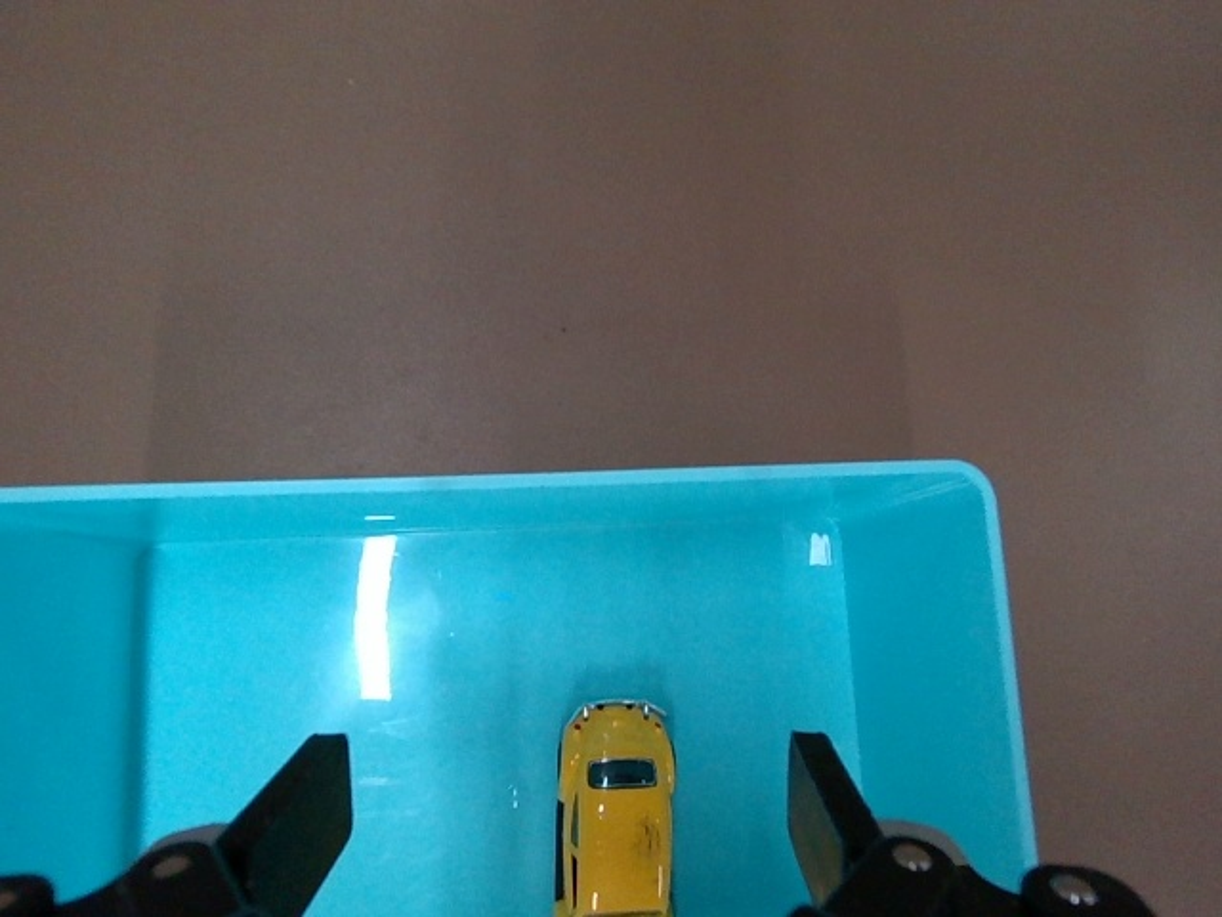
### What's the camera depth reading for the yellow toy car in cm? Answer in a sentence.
Judging by eye, the yellow toy car is 26.8 centimetres from the camera.

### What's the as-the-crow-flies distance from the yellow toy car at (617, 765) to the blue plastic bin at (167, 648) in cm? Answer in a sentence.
In the real scene, the yellow toy car at (617, 765) and the blue plastic bin at (167, 648) are separated by 18.2 centimetres, point to point.

